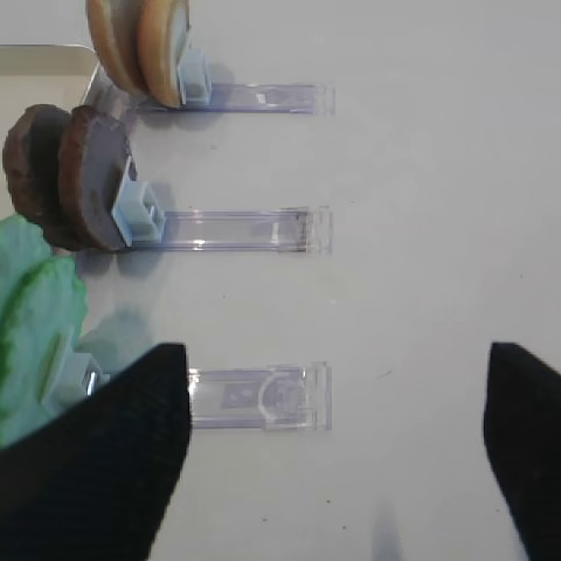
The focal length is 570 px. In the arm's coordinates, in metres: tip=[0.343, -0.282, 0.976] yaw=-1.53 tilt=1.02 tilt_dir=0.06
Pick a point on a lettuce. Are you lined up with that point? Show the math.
Lettuce: at (14, 329)
Going straight down, the gripper lands at: (341, 556)
Offset right in the picture: about -0.138 m
Offset up in the picture: about 0.070 m
Picture right, in the arm's axes = (cos(yaw), sin(yaw)) = (cos(-1.53), sin(-1.53)) = (0.041, -0.999)
Picture up, in the arm's axes = (-sin(yaw), cos(yaw)) = (0.999, 0.041)
Move = offset right * picture right + offset up * picture up = -0.138 * (0.041, -0.999) + 0.070 * (0.999, 0.041) = (0.064, 0.141) m
Target = tip + move = (0.343, -0.282) + (0.064, 0.141) = (0.407, -0.141) m
Length of the move = sqrt(0.064^2 + 0.141^2) = 0.155 m
Lined up (within 0.02 m)? 0.155 >= 0.02, so no
